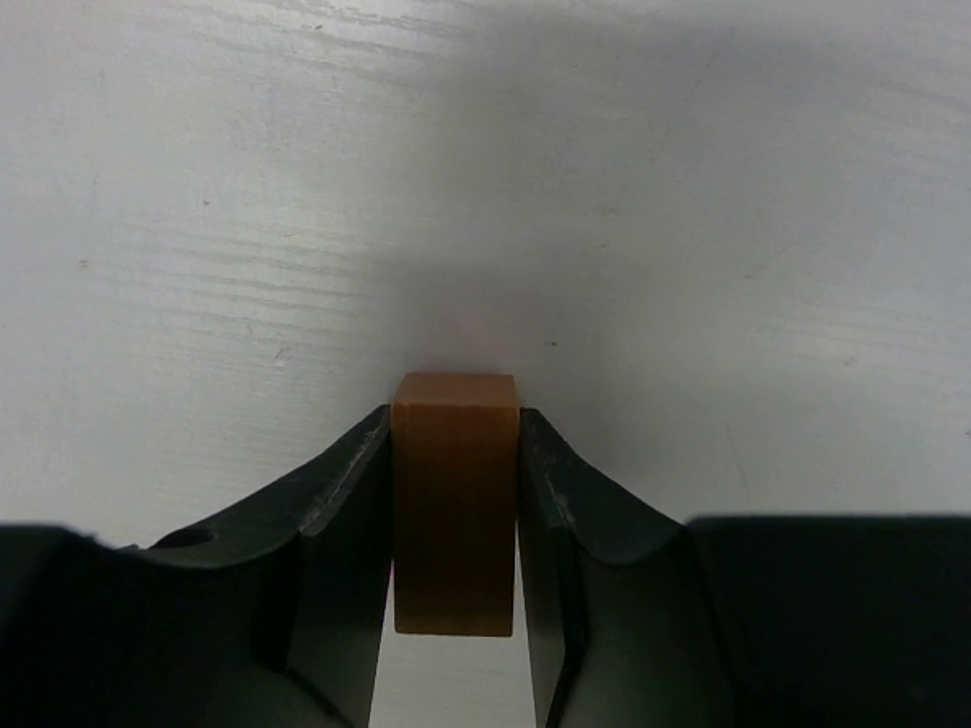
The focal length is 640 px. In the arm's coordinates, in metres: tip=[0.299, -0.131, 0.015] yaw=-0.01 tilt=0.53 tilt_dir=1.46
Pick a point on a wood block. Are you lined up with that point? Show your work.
Wood block: pixel (453, 422)
Spot straight below the gripper: (458, 420)
Gap right in the picture ~ -0.001 m
Gap up in the picture ~ 0.011 m
Picture right, in the arm's axes = (cos(yaw), sin(yaw)) = (cos(-0.01), sin(-0.01)) = (1.000, -0.010)
Picture up, in the arm's axes = (-sin(yaw), cos(yaw)) = (0.010, 1.000)
Move = gap right * picture right + gap up * picture up = -0.001 * (1.000, -0.010) + 0.011 * (0.010, 1.000) = (-0.001, 0.011) m
Goal = tip + move = (0.299, -0.131) + (-0.001, 0.011) = (0.298, -0.120) m
Length of the move = sqrt((-0.001)**2 + 0.011**2) = 0.011 m
Lined up (within 0.02 m)? 0.011 < 0.02, so yes
